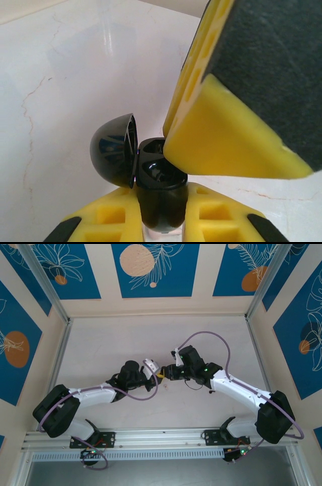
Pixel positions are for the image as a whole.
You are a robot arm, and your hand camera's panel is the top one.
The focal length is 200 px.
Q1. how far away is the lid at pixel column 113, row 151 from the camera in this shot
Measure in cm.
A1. 7.4 centimetres

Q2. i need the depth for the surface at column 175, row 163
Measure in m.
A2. 0.070 metres

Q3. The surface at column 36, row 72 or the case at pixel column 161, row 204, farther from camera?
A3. the surface at column 36, row 72

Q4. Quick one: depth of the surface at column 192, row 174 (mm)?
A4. 69 millimetres

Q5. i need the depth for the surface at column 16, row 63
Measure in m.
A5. 0.349 metres

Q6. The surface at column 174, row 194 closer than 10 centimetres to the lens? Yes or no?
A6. yes

